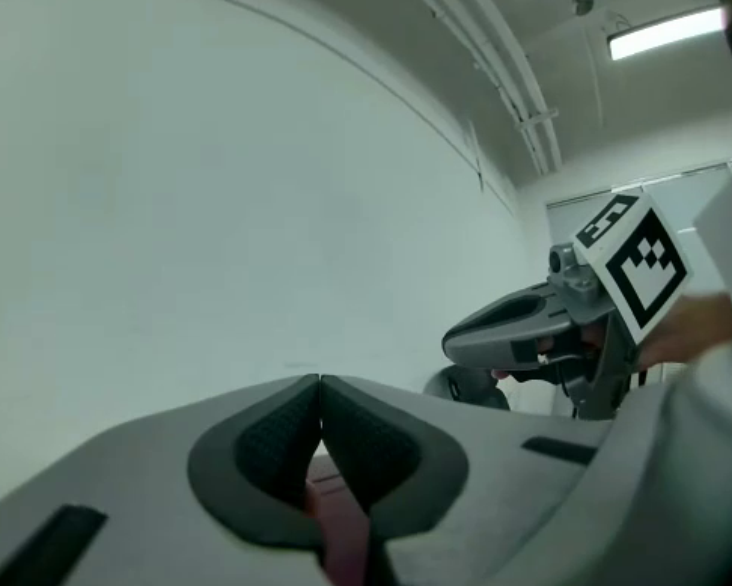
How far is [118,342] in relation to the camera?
0.250 m

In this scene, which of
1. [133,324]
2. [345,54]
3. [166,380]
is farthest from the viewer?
[345,54]

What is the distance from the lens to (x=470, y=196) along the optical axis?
50.62 inches

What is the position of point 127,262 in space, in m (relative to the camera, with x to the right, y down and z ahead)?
(-0.409, -0.041, 0.260)

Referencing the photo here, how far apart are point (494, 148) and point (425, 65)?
4.168 ft

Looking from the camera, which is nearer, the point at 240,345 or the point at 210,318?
the point at 210,318

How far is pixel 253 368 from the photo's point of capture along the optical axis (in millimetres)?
427

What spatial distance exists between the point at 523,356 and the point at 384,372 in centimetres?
57.9

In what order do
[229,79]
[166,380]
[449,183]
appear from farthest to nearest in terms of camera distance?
[449,183], [229,79], [166,380]

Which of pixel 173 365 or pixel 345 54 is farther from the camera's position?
pixel 345 54

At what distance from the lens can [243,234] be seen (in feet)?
1.359

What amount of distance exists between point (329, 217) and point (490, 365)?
0.506 m

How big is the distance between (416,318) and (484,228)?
3.142 ft

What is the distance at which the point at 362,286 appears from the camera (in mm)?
642

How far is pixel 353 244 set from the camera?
623 mm

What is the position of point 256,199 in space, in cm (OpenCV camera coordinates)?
(-23.6, -20.5, 43.3)

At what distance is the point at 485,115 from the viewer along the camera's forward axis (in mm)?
1708

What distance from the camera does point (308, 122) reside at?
0.525 metres

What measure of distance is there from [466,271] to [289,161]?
97.2 centimetres

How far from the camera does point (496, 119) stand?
1.728 metres

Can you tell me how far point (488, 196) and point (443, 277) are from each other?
1058mm

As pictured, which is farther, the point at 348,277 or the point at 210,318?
the point at 348,277

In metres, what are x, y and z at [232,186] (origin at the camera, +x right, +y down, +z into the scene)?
(-0.277, -0.226, 0.393)
